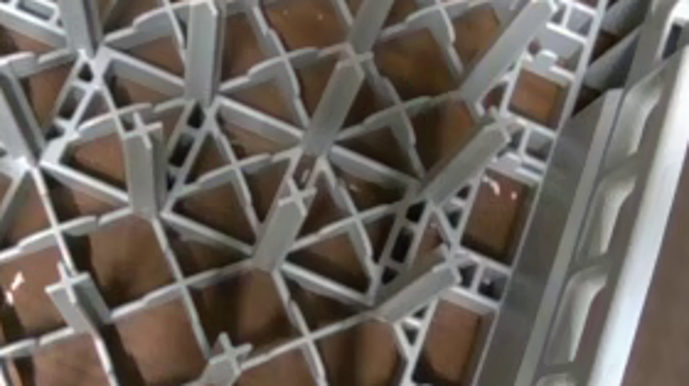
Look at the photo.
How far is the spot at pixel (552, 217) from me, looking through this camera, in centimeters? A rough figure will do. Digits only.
34
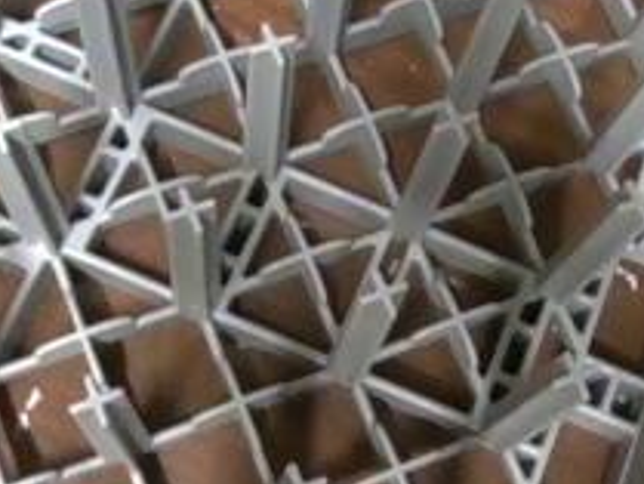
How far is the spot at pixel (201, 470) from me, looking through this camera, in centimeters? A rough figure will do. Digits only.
32
